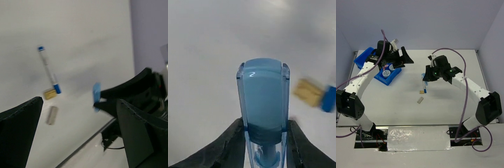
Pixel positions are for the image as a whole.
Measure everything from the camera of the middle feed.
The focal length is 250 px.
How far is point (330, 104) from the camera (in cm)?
29.0
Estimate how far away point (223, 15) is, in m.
0.345
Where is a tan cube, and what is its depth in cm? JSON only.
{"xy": [309, 91], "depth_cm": 29.4}
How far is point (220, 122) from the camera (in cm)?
37.0
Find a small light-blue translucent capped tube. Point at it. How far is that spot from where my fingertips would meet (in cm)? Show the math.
Where the fingertips would meet: pixel (265, 125), depth ≈ 14.9 cm
Small light-blue translucent capped tube: pixel (265, 101), depth ≈ 12.7 cm
Forward = object depth − fingertip depth = 12.7 − 14.9 = -2.2 cm
Right of the fingertips ≈ 0.1 cm
Down from the fingertips ≈ -1.5 cm
Distance = √(forward² + right² + down²) = √((-2.2)² + 0.1² + (-1.5)²) = 2.7 cm
